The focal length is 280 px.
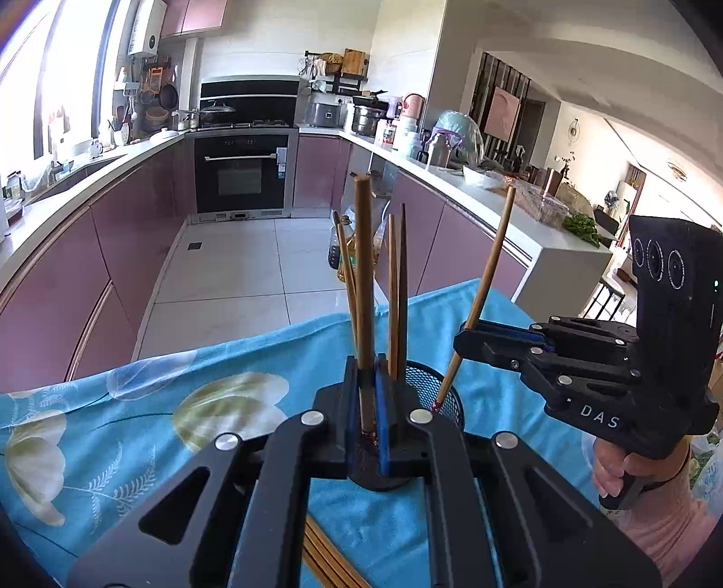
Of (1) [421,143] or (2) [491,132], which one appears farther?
(2) [491,132]

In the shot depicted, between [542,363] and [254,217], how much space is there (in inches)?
95.10

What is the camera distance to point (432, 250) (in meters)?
1.043

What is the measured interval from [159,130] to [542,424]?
9.369ft

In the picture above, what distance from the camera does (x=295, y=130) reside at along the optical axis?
183.9 centimetres

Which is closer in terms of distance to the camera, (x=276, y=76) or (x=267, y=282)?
(x=267, y=282)

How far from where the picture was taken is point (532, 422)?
282 millimetres

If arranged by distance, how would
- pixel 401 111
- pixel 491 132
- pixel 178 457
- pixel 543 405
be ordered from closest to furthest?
pixel 178 457 → pixel 543 405 → pixel 401 111 → pixel 491 132

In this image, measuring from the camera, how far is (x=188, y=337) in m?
1.144

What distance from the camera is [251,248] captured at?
6.069ft

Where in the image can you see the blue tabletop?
[136,407]

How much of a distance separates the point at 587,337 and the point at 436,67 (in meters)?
1.797

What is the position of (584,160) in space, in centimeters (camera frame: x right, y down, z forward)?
(364.8, -217.6, 311.9)

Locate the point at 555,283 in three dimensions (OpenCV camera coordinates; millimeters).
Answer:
(565, -25, 680)

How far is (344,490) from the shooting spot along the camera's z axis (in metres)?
0.205

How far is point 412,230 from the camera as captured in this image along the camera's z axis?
46.10 inches

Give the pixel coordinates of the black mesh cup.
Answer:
(426,383)

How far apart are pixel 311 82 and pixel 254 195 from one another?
120.5cm

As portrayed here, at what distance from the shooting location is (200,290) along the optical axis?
1.422m
